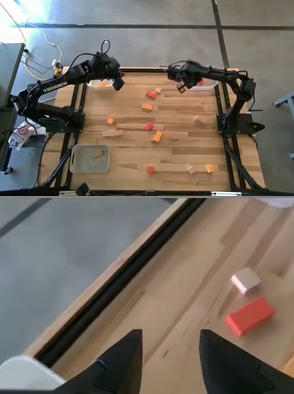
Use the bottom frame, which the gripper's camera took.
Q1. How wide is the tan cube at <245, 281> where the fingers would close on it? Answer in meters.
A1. Approx. 0.034 meters

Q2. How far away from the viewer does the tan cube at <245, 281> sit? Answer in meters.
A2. Approx. 0.363 meters

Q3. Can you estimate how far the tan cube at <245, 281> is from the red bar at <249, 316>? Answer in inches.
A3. Approx. 2.2 inches

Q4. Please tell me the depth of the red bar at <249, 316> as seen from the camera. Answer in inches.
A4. Approx. 13.2 inches

